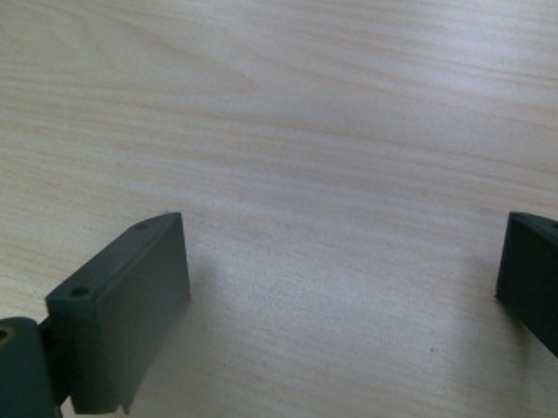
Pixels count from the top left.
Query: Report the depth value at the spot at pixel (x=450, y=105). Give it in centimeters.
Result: 12.8 centimeters
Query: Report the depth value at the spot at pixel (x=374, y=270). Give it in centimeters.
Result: 10.3 centimeters
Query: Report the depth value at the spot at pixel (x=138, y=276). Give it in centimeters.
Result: 7.0 centimeters
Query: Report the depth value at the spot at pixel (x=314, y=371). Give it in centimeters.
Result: 9.2 centimeters
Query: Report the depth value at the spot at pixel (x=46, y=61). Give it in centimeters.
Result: 15.1 centimeters
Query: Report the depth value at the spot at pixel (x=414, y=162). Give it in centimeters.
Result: 11.8 centimeters
